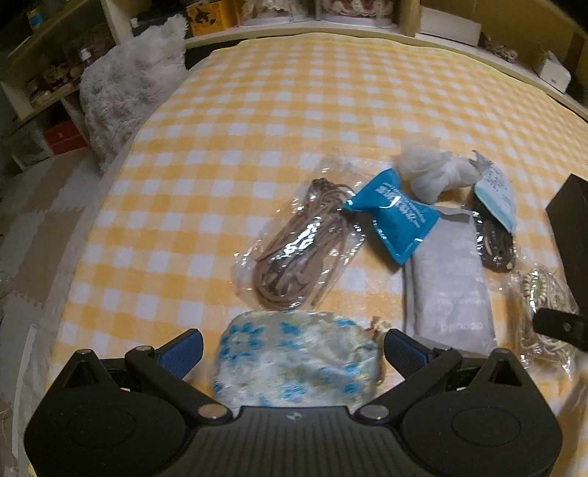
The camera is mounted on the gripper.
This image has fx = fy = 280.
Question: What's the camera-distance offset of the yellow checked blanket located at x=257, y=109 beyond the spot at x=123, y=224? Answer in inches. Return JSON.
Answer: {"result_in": 2.4}

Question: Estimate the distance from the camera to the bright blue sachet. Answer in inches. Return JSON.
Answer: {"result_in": 7.8}

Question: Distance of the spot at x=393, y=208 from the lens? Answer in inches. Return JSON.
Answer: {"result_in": 7.9}

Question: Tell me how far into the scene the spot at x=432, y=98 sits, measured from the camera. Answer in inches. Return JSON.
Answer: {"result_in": 12.1}

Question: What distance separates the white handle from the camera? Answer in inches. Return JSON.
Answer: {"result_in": null}

